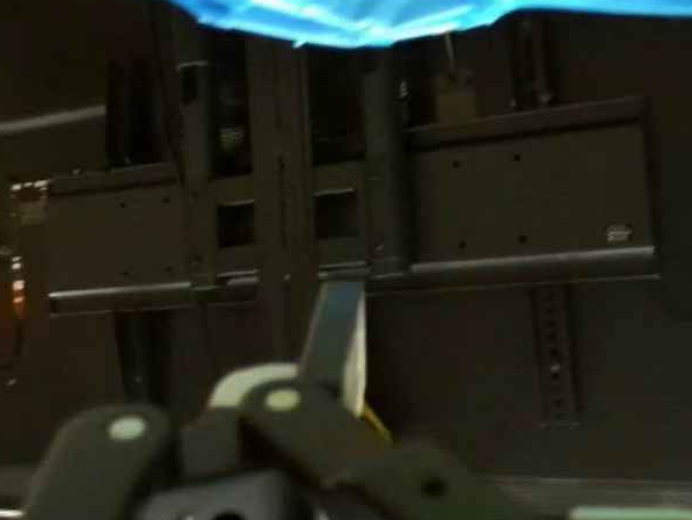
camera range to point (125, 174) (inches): 48.8
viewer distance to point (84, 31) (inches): 50.6
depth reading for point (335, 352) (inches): 5.1
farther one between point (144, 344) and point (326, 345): point (144, 344)
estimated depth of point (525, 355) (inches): 38.4
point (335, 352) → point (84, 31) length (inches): 49.8
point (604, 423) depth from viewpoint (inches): 36.6
